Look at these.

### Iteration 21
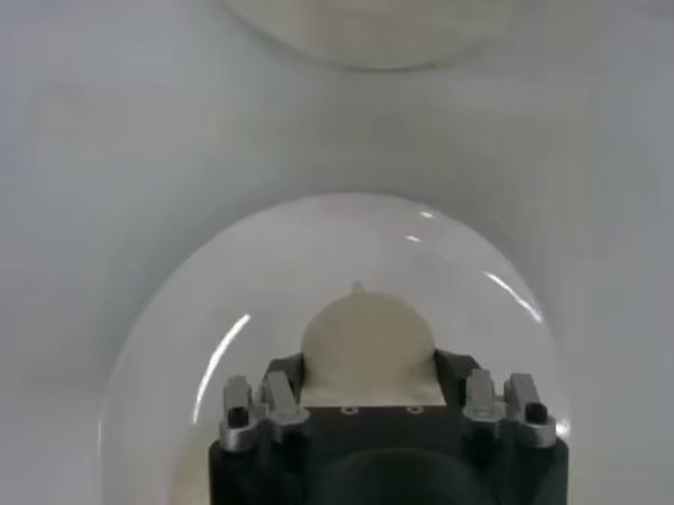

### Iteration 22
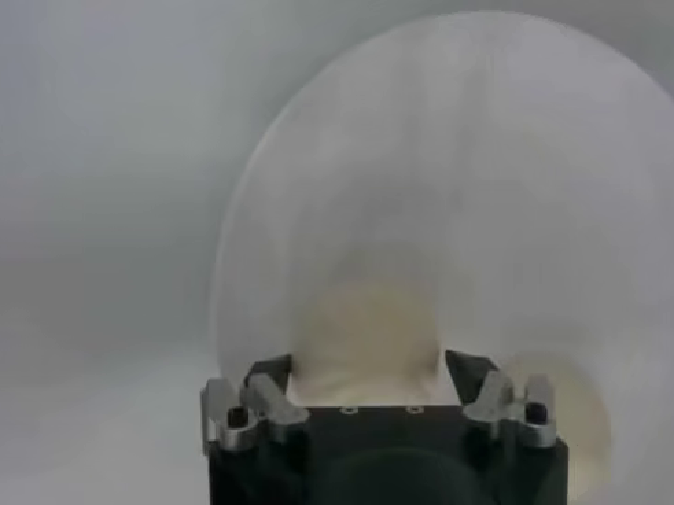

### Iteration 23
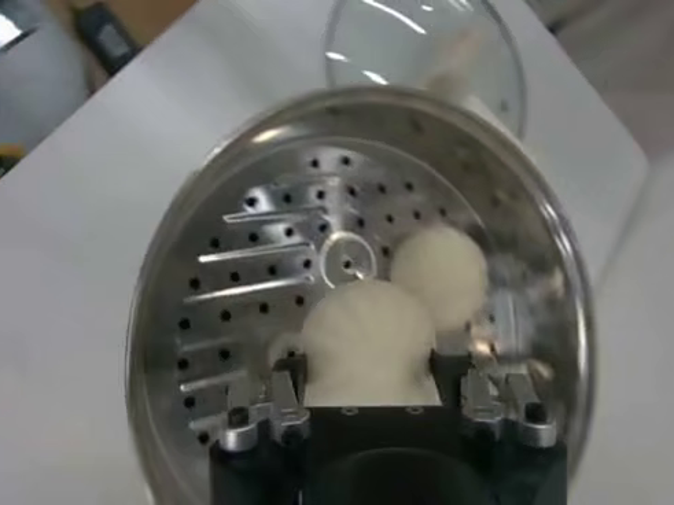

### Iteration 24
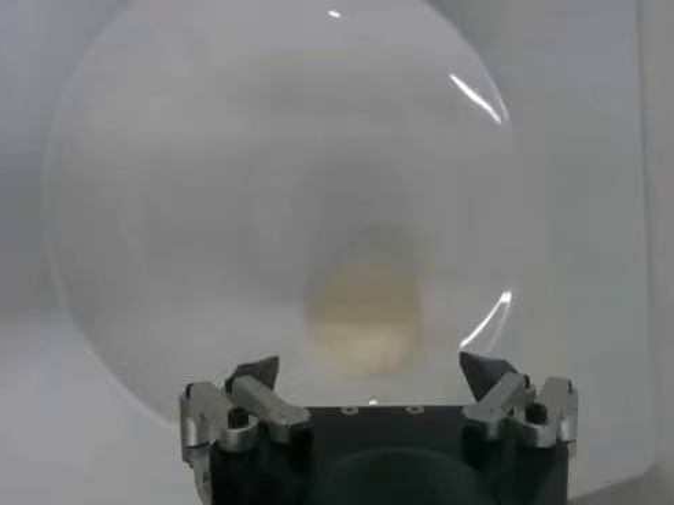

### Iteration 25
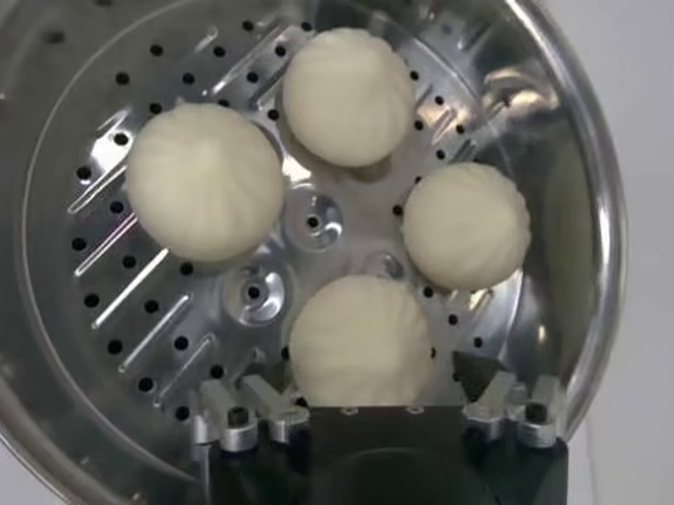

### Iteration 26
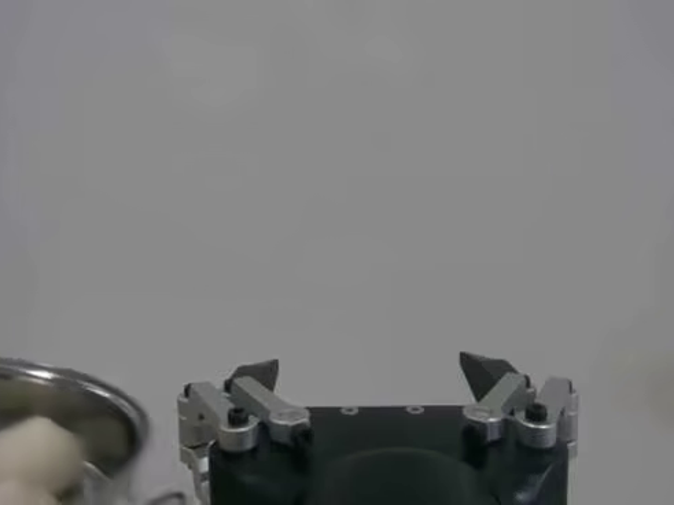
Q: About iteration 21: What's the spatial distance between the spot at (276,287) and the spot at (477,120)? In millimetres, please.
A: 196 mm
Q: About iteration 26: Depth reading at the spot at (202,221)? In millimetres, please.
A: 646 mm
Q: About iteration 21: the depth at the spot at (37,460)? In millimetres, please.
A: 269 mm
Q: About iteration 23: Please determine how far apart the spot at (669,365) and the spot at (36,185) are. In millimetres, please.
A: 649 mm
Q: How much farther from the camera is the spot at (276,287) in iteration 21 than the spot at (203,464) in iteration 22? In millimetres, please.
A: 58 mm
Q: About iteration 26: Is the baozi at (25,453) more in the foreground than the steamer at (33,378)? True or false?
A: true
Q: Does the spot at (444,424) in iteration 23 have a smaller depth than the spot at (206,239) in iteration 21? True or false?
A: true
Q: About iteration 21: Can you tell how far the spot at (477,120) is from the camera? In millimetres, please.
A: 342 mm
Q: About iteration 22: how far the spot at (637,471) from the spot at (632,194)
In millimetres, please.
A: 172 mm
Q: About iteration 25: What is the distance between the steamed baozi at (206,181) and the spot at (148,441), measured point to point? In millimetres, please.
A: 123 mm
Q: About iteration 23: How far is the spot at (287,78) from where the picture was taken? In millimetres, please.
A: 482 mm
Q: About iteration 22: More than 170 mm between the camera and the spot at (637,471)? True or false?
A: true
